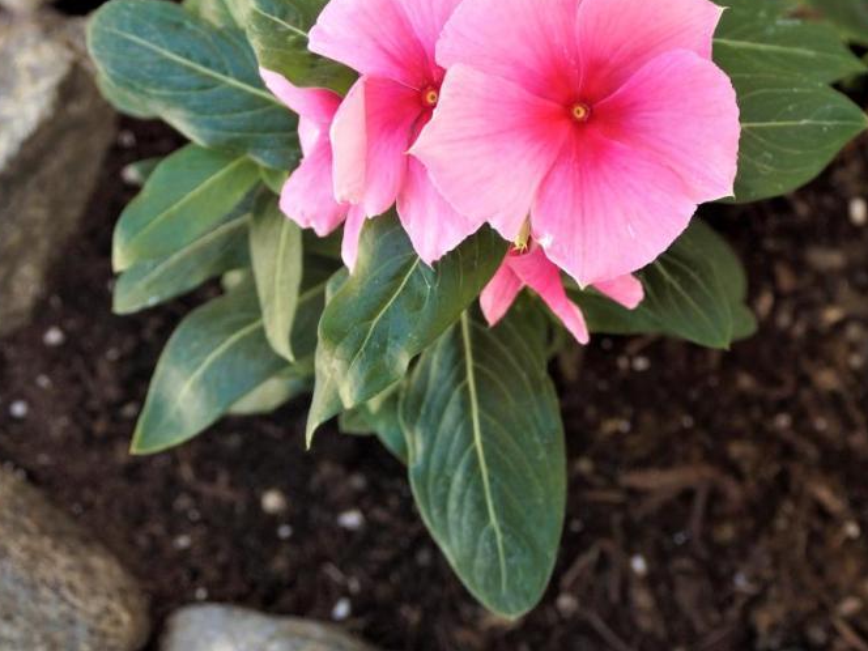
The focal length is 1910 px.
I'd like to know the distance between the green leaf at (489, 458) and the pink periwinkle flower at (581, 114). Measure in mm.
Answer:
about 93 mm
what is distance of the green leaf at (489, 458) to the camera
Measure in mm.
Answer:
about 327 mm
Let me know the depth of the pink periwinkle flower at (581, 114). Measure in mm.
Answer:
about 256 mm
